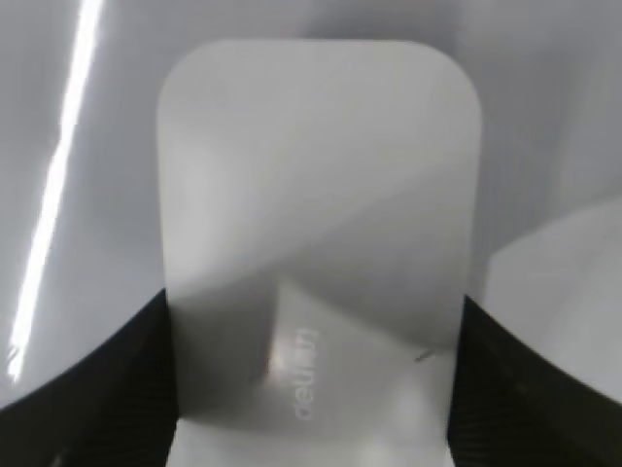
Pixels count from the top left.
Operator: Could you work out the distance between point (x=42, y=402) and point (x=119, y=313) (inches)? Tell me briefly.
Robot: Looks like 4.3 inches.
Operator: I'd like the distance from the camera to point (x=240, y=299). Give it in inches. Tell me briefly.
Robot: 3.8 inches, roughly.
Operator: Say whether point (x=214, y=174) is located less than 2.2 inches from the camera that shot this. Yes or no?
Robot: no
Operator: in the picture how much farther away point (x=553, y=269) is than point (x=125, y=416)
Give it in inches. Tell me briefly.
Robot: Just about 2.6 inches.
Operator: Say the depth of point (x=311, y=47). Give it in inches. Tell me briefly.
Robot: Approximately 3.4 inches.
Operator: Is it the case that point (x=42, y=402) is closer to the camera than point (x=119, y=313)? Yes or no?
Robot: yes
